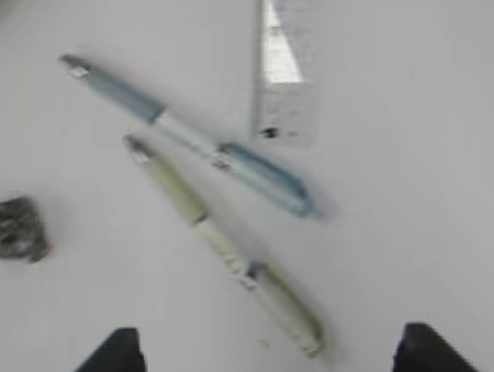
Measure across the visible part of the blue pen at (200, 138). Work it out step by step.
Physical span ~ 14.2 cm
Edges: (63, 56), (313, 206)
Span in the image = sqrt((313 - 63)**2 + (206 - 56)**2) = 292 px
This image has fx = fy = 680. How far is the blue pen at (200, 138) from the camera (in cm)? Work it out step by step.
Distance from the camera = focal length * physical span / span in the image = 680 * 14.2 / 292 = 33.1 cm
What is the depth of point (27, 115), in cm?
34.3
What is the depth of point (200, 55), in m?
0.337
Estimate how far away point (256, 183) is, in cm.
33.0
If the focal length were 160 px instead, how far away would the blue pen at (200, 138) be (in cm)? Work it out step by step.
Distance from the camera = focal length * physical span / span in the image = 160 * 14.2 / 292 = 7.8 cm
